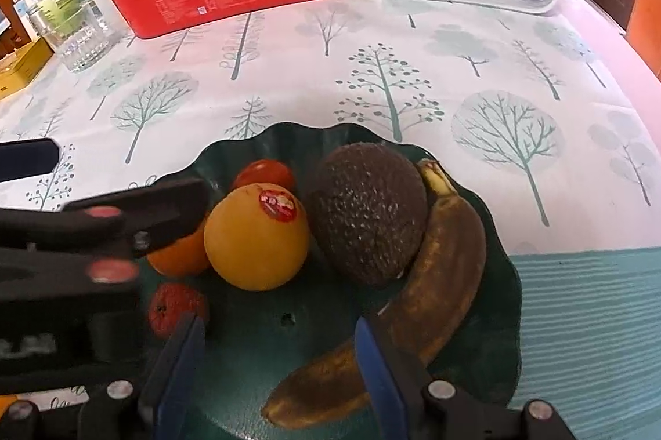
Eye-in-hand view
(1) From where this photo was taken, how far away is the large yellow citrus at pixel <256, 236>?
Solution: 16.1 centimetres
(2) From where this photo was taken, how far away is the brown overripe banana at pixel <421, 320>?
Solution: 14.0 centimetres
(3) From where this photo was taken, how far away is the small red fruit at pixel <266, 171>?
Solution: 20.5 centimetres
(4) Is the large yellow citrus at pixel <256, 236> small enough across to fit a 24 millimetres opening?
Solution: No
